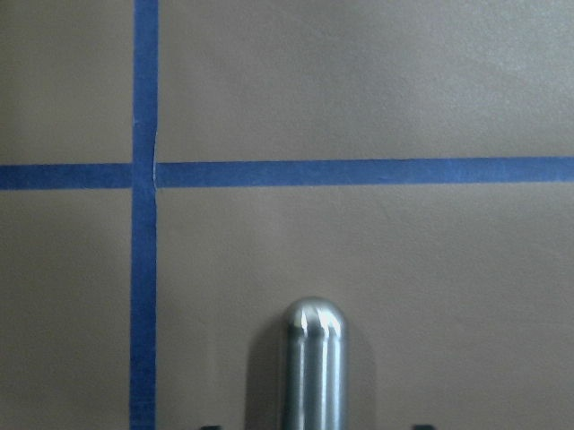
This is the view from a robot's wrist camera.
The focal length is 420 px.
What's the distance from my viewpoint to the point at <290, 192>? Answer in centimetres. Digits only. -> 15.9
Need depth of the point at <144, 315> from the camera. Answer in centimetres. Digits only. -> 15.6
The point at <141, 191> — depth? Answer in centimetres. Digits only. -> 16.0
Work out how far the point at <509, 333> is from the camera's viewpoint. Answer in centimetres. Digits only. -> 15.5
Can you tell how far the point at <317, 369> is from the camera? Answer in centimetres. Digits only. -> 13.8
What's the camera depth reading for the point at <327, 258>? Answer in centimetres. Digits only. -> 15.7
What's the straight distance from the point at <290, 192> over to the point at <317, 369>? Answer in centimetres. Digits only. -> 6.4
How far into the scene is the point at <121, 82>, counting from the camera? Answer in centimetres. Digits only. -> 16.2
